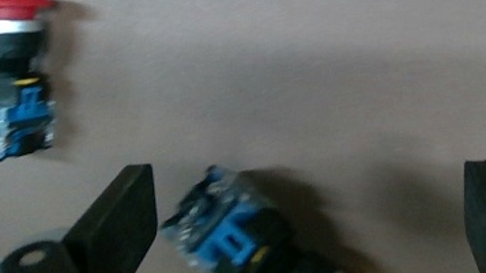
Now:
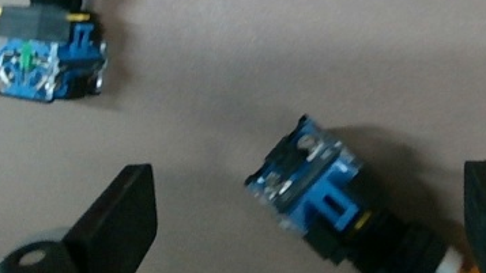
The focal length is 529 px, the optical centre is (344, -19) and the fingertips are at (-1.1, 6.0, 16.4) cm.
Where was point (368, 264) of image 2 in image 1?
out of view
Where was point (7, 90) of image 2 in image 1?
out of view
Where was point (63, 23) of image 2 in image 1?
[11, 88]
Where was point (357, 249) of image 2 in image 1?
out of view
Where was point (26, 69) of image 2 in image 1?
out of view
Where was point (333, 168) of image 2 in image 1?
[235, 210]
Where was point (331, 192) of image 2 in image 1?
[232, 231]
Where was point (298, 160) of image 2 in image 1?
[207, 204]
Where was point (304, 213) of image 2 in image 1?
[211, 251]
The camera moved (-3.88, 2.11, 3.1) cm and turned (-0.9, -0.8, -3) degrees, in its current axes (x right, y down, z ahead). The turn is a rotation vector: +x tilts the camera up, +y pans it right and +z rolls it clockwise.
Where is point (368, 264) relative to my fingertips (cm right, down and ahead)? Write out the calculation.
In image 1: out of view, so can't triangulate
Depth: about 16.0 cm
Right of the camera = (x - centre x) * depth / focal length = (368 - 344) * 16.0 / 529 = 0.7 cm
Down from the camera = (y - centre y) * depth / focal length = (264 - (-19)) * 16.0 / 529 = 8.6 cm
Offset = (right, down, depth) - fingertips = (0.7, 8.6, 16.0) - (-1.1, 6.0, 16.4) = (1.8, 2.6, -0.4) cm
Between the fingers? no
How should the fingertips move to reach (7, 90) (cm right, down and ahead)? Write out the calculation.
In image 1: out of view, so can't triangulate
Depth: about 21.5 cm
Right of the camera: about -13.9 cm
Down from the camera: about 4.5 cm
Offset = (right, down, depth) - fingertips = (-13.9, 4.5, 21.5) - (-1.1, 6.0, 16.4) = (-12.8, -1.5, 5.1) cm
Between the fingers? no
